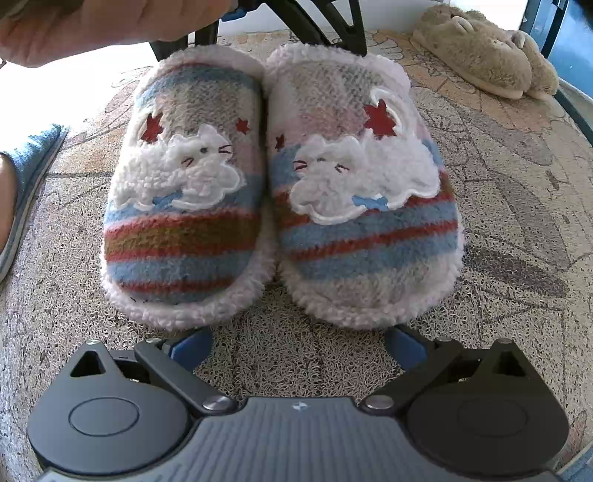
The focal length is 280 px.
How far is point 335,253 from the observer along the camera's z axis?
0.363 feet

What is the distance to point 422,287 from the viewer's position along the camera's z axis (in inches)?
4.33

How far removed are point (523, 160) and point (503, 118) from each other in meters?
0.07

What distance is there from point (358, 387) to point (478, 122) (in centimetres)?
29.4

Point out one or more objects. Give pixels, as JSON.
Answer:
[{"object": "striped toes", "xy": [282, 223]}]

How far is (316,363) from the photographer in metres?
0.14

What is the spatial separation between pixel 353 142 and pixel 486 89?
12.36 inches

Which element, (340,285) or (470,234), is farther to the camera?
(470,234)

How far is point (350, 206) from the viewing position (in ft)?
0.35

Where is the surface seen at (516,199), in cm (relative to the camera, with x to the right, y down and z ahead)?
(19.8, -5.2, 19.1)

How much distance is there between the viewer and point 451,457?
3.5cm

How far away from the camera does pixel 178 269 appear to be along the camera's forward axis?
106mm

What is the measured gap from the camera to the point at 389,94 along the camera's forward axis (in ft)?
0.35

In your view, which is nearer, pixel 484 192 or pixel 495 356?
pixel 495 356

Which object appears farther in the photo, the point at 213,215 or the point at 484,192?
the point at 484,192

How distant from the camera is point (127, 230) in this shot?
105 mm

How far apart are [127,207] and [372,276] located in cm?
11.1

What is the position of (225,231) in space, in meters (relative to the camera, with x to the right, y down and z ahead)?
(-0.031, -0.010, 0.112)
